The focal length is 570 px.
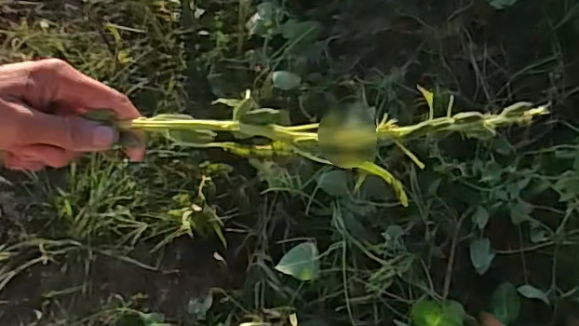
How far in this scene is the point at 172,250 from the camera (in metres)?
1.308

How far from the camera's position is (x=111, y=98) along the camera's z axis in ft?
1.210

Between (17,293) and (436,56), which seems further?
(17,293)

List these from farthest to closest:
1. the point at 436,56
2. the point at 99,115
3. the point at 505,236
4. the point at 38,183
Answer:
the point at 38,183, the point at 436,56, the point at 505,236, the point at 99,115

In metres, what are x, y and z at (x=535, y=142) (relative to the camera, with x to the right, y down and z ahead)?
(0.397, -0.032, 0.914)

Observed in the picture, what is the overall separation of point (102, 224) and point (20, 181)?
0.898 feet

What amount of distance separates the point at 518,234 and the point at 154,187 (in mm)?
817

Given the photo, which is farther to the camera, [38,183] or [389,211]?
[38,183]

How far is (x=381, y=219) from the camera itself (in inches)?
43.68

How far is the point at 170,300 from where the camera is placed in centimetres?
130.2

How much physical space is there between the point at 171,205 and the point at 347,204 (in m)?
0.428

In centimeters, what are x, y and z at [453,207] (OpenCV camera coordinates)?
(28.8, 7.7, 99.0)

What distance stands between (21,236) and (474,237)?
3.329 ft

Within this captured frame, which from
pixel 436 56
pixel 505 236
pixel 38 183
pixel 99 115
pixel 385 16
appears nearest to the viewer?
pixel 99 115

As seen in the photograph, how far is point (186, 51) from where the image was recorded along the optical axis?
1.498 m

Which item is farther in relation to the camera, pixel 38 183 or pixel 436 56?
pixel 38 183

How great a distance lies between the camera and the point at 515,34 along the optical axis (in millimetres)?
1075

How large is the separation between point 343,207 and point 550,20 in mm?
512

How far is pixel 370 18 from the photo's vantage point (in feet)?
4.095

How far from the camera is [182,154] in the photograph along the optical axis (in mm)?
1343

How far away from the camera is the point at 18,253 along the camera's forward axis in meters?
1.300

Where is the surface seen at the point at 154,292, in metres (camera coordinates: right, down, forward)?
(-0.311, 0.298, 1.298)

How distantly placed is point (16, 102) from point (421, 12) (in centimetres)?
97.2
